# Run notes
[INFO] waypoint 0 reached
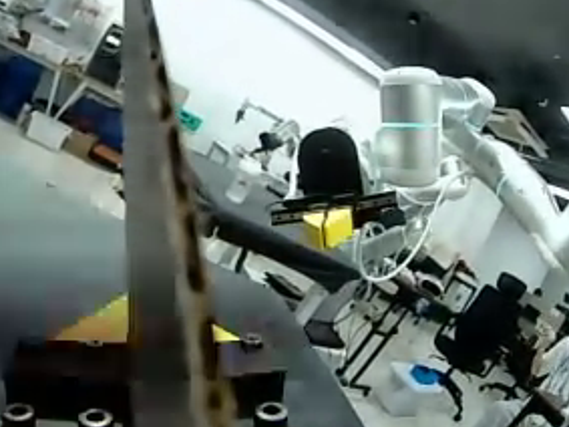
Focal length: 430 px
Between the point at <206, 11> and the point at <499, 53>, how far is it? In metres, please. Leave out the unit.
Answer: 3.58
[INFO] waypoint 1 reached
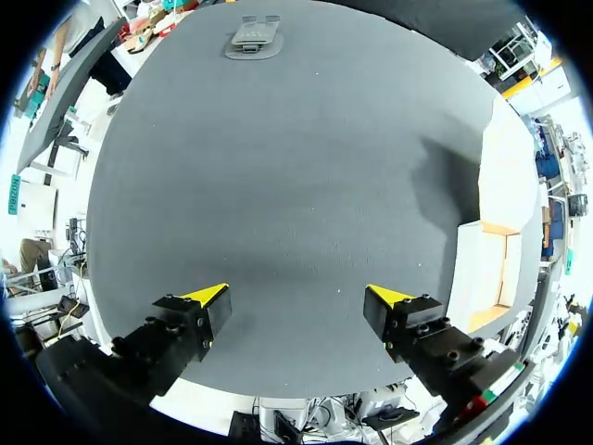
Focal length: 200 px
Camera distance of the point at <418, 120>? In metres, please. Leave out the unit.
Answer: 0.21
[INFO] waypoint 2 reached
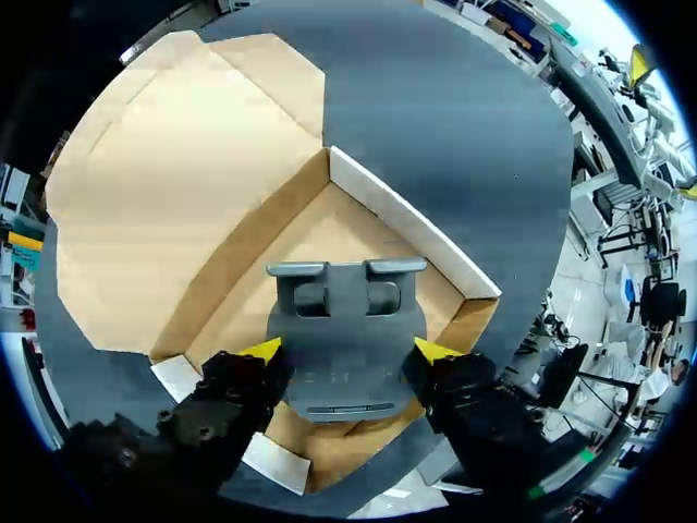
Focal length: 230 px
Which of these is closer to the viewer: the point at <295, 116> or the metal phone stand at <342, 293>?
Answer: metal phone stand at <342, 293>
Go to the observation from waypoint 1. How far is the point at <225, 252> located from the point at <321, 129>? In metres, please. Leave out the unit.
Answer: 0.16
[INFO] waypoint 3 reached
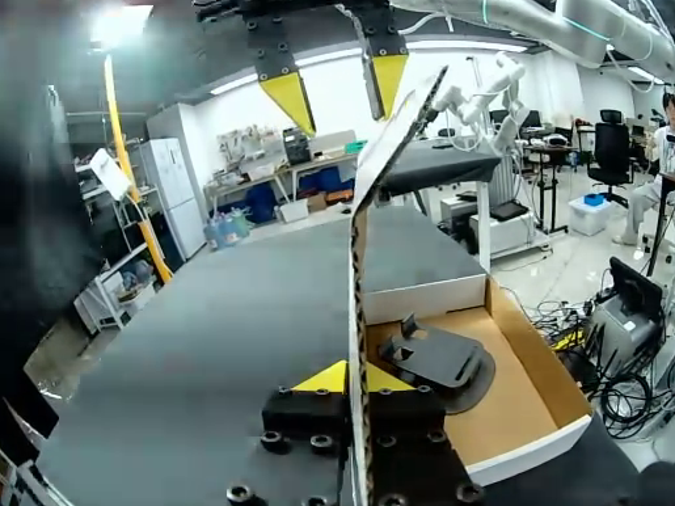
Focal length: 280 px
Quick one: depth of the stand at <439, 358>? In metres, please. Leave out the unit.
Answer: 0.20
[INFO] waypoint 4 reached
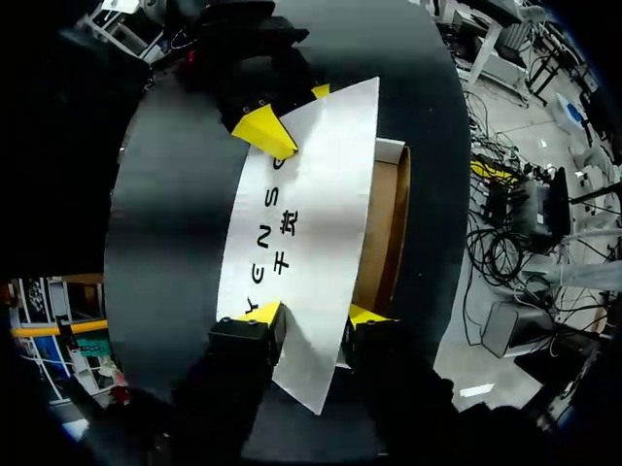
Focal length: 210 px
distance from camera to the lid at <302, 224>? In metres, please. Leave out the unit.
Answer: 0.11
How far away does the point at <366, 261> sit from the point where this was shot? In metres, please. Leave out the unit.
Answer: 0.18
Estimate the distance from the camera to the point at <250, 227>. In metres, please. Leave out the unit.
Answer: 0.15
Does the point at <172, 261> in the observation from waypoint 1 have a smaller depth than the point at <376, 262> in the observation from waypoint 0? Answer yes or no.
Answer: yes
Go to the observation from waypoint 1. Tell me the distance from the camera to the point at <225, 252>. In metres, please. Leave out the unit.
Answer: 0.17
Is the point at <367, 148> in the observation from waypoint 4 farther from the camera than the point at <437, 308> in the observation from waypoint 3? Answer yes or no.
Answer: no
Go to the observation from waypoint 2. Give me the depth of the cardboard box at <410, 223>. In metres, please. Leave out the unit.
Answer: 0.14
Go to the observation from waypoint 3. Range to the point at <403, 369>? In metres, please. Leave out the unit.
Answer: 0.20
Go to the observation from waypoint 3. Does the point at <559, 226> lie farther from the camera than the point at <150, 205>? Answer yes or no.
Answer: no
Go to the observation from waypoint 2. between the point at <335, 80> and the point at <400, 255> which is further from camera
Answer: point at <335, 80>
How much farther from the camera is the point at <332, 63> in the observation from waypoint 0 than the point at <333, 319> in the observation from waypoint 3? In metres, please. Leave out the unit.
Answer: 4.64
